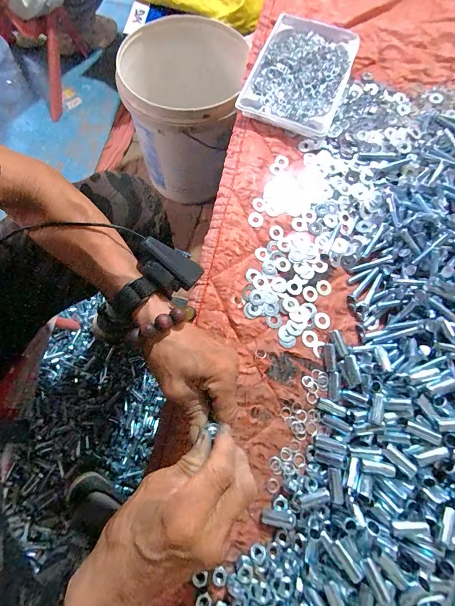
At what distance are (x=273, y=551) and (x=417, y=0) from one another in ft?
2.949

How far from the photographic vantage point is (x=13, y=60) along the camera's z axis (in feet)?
3.208

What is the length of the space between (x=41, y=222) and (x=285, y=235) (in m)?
0.316

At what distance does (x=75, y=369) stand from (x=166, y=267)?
556 mm

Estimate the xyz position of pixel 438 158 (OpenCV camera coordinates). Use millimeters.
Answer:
(305, -215, 478)

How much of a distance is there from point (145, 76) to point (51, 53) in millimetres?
296

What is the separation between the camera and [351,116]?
0.514m

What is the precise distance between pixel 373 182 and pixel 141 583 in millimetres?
529

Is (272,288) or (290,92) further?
(290,92)

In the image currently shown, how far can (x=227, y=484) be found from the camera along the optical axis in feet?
0.892

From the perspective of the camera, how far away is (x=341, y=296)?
46.1cm

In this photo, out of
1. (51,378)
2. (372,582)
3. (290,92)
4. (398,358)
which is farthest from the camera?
(51,378)

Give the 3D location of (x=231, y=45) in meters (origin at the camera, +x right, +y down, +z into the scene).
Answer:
(0.007, -0.620, 0.727)

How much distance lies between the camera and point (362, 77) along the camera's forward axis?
1.798ft

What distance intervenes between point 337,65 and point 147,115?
1.235ft

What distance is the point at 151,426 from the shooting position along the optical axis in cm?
77.3

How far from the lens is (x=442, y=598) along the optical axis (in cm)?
36.1

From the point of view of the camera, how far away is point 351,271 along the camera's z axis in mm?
468

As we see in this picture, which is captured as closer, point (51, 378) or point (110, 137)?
point (51, 378)

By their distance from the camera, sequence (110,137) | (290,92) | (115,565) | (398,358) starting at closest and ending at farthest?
(115,565)
(398,358)
(290,92)
(110,137)

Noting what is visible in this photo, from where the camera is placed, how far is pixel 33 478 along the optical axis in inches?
28.71

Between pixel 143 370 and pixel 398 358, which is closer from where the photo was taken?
pixel 398 358

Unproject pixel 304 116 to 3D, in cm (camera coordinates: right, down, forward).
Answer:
(12.0, -29.9, 50.0)
